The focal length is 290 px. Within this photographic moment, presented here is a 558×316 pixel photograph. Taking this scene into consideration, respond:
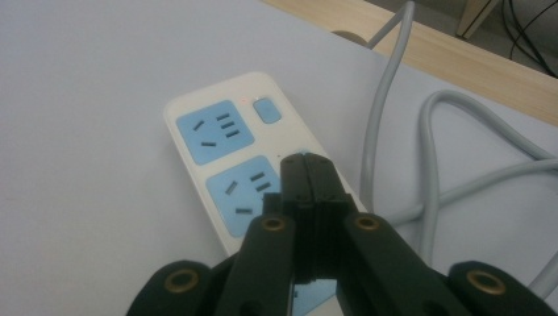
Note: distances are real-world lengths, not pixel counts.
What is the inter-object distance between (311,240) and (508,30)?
1854 mm

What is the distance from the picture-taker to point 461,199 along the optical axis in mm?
185

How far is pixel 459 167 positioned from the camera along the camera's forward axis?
196 mm

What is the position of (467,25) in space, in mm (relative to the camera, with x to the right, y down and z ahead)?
(905, -632, 1357)

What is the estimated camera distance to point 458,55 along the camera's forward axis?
28.7 cm

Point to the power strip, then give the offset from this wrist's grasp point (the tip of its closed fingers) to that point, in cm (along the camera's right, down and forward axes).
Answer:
(229, 163), offset (-3.4, -0.3, 3.6)

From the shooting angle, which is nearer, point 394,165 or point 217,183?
point 217,183

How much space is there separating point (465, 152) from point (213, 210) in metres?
0.180

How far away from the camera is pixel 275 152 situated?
155mm

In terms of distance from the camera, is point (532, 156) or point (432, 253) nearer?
point (432, 253)

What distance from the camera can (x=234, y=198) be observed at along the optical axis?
140 millimetres

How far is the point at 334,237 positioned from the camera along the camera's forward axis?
79 millimetres

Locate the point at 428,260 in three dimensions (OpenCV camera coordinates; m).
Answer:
(0.081, 0.055, 0.153)

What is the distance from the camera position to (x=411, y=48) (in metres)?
0.286

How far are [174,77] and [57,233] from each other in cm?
12.4

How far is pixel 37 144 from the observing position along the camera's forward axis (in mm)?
176

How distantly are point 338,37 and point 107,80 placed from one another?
18.8 centimetres

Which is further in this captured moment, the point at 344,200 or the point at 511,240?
the point at 511,240
